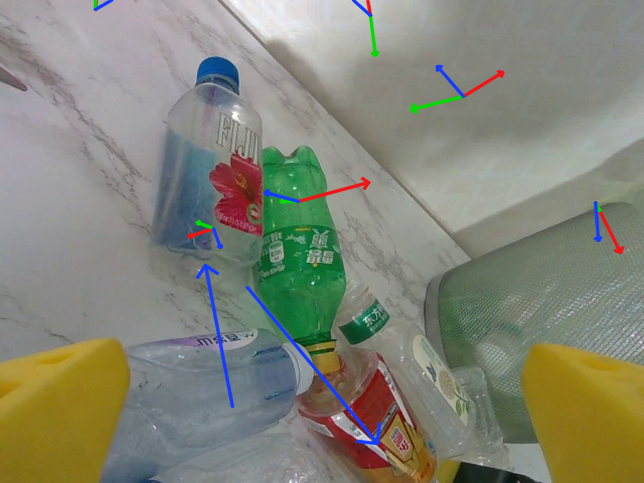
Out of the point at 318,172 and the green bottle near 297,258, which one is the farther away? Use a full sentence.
Between the green bottle near 297,258 and the point at 318,172, the one that lies farther from the camera is the point at 318,172.
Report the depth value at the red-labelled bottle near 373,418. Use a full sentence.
The estimated depth of the red-labelled bottle near 373,418 from the camera is 24.0 centimetres.
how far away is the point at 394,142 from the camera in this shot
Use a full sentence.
The distance from the camera to the point at 394,142 is 50.9 centimetres.
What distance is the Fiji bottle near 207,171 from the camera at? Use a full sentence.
The Fiji bottle near 207,171 appears at a camera distance of 22.2 centimetres.
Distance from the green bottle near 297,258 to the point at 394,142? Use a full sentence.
The segment joining the point at 394,142 and the green bottle near 297,258 has a length of 31.0 centimetres.
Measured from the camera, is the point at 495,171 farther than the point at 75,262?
yes
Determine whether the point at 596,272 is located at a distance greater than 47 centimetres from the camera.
no
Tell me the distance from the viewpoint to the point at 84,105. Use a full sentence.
Looking through the camera, the point at 84,105 is about 23.6 centimetres away.
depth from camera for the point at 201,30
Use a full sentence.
Seen from the camera, the point at 201,30 lies at a depth of 34.7 centimetres.
